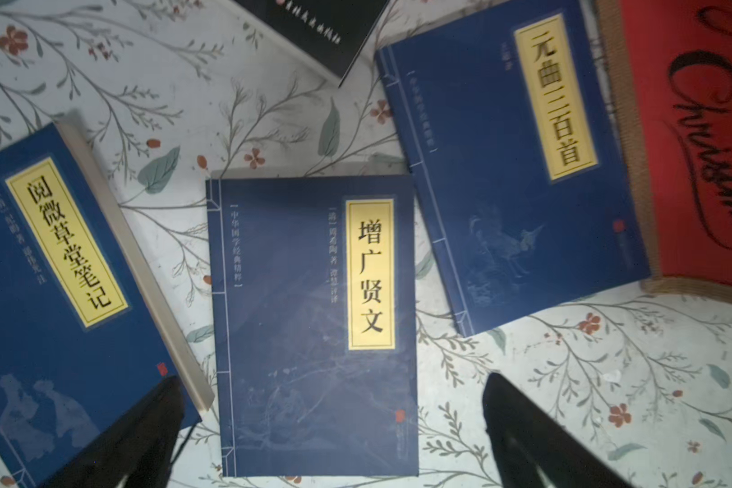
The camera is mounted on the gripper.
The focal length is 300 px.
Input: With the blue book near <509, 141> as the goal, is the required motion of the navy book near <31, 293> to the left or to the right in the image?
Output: right
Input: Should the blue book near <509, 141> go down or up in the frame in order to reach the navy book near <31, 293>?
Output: down
